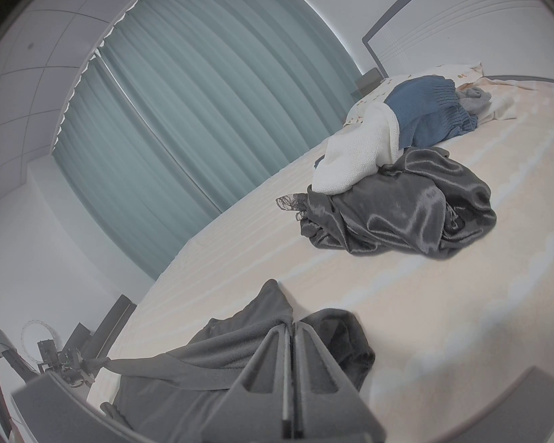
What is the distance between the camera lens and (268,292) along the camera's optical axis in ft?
0.667

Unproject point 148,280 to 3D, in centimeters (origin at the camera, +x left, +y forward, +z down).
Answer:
(181.1, 202.6, 78.2)

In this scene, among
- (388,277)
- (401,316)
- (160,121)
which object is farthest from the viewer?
(160,121)

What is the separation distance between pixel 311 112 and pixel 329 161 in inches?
52.15

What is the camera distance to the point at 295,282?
0.678ft

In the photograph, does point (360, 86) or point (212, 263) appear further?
point (360, 86)

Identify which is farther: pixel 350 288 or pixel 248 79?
pixel 248 79

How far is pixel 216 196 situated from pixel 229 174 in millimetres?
241

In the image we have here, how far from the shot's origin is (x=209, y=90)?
1.200m

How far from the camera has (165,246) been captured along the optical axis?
1.839 m

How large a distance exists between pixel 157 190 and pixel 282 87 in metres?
1.471

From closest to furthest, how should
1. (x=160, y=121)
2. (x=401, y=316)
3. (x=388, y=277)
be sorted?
(x=401, y=316) < (x=388, y=277) < (x=160, y=121)

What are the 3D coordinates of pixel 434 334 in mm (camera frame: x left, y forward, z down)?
(-103, 73, 72)

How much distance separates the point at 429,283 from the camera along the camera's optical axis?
0.101 meters

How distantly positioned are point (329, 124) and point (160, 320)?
1.623m

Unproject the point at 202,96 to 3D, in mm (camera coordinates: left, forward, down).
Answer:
(622, 1218, -1031)

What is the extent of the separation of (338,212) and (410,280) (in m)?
0.110

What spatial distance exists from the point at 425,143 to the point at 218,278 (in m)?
0.497

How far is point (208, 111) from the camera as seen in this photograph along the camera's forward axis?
4.191ft

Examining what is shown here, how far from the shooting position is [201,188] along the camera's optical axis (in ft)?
5.092

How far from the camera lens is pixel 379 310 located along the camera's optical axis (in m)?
0.114

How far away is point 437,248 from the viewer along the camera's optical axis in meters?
0.106

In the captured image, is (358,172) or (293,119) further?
(293,119)
